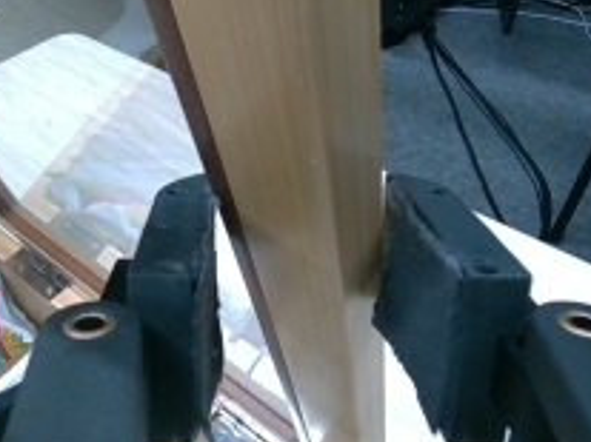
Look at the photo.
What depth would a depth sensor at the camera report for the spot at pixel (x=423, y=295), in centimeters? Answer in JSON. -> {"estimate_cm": 8.4}
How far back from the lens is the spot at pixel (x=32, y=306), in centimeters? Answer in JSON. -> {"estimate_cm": 29.3}
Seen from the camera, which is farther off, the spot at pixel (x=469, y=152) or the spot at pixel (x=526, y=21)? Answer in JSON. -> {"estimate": "spot at pixel (x=526, y=21)"}
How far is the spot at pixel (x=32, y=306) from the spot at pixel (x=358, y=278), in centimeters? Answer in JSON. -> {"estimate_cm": 24.2}
